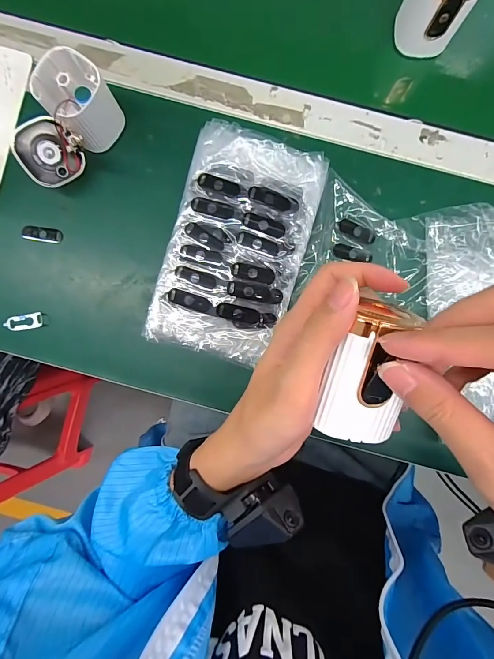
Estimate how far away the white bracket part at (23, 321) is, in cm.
35.7
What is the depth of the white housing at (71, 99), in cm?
32.7
